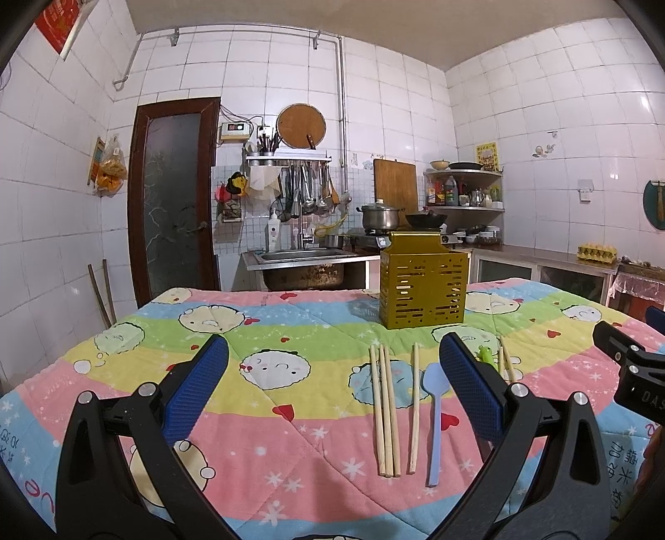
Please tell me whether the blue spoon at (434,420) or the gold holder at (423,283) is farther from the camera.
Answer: The gold holder.
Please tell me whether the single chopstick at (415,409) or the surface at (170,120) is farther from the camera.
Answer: The surface at (170,120).
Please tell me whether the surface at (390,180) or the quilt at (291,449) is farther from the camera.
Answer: The surface at (390,180).
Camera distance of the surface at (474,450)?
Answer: Approx. 14.9cm.
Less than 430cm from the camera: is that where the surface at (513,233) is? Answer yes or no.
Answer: Yes.
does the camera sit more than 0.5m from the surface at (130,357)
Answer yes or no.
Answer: No.
